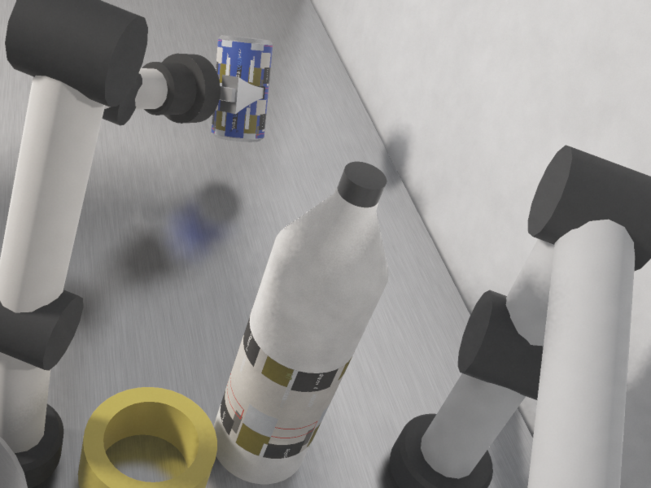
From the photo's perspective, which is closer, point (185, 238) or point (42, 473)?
point (42, 473)

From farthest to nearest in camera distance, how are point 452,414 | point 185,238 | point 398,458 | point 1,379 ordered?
point 185,238 → point 398,458 → point 452,414 → point 1,379

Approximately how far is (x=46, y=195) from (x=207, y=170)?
0.533 meters

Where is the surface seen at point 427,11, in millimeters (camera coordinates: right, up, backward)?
(140, 319, -1083)

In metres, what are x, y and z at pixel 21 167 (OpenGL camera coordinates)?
(-0.183, 0.046, -0.474)

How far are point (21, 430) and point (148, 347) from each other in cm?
18.7

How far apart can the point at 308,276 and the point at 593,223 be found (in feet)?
0.651

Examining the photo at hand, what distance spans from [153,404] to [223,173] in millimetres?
411

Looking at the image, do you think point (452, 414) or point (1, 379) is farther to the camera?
point (452, 414)

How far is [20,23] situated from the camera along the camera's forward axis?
1.402 feet

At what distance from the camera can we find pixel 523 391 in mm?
621

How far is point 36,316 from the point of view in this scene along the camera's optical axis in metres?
0.514

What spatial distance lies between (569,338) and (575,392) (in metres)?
0.036

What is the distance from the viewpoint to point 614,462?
480 mm

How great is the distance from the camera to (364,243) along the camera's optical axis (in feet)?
1.774

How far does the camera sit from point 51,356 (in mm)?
533

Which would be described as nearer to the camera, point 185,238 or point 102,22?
point 102,22

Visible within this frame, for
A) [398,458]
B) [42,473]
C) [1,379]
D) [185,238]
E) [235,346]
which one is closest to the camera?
[1,379]

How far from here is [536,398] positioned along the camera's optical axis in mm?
626

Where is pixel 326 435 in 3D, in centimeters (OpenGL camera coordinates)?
(0.1, -18.2, -74.9)

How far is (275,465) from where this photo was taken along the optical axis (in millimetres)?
673

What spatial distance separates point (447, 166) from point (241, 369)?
19.38 inches

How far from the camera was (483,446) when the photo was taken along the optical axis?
2.237 feet
